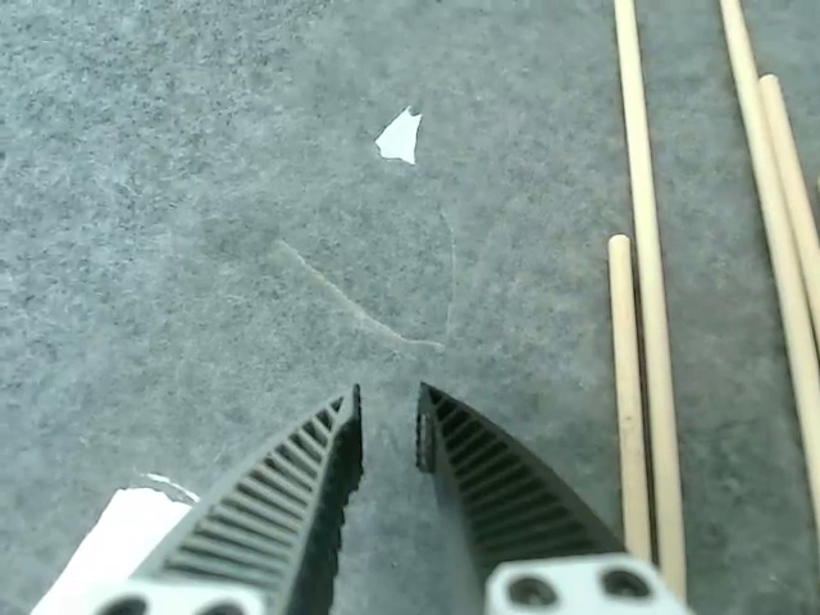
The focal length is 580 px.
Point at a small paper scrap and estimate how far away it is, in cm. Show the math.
Pixel: (399, 133)
Edge pixels: (382, 131), (416, 136)
Apparent size = √((416 - 382)² + (136 - 131)²) = 34 px
Real size ≈ 1.1 cm
Depth = focal length · real size / apparent size = 580 · 1.1 / 34 = 18.8 cm
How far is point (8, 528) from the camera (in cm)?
15.0
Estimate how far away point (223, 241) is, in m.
0.171
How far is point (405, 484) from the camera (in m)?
0.150
